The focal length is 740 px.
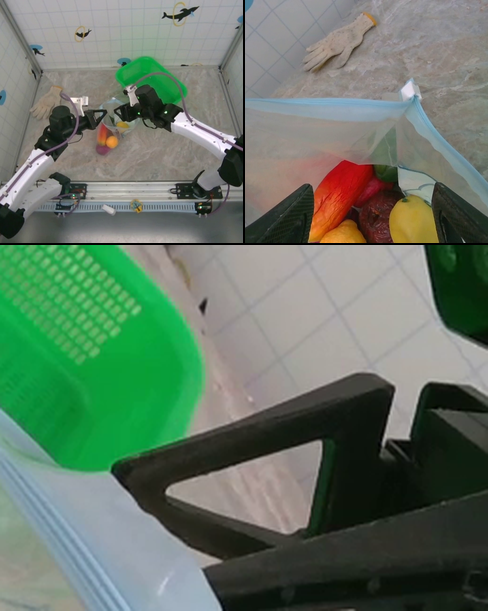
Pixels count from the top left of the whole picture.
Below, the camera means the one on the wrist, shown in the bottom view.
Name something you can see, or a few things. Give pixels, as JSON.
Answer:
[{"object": "zipper", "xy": [81, 549]}]

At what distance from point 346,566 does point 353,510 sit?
0.264ft

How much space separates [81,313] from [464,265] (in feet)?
1.445

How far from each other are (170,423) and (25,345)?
0.153 metres

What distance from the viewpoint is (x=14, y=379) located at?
20.87 inches

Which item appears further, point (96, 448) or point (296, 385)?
point (296, 385)

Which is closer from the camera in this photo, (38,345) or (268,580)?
(268,580)

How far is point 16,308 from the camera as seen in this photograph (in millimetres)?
563

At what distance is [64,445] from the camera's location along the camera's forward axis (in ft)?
1.737

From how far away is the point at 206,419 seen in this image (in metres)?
0.722

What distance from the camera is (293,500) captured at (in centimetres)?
76.0

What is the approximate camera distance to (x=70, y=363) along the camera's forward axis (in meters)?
0.579

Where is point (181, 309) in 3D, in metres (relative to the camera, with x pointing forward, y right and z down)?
(0.821, -0.070, -0.129)

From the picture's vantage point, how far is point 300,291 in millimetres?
878

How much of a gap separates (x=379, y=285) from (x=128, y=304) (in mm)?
360

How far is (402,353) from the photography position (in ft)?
2.675

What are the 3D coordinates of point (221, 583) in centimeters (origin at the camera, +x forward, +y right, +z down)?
(13.1, -0.4, 2.8)

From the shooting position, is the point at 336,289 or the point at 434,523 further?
the point at 336,289
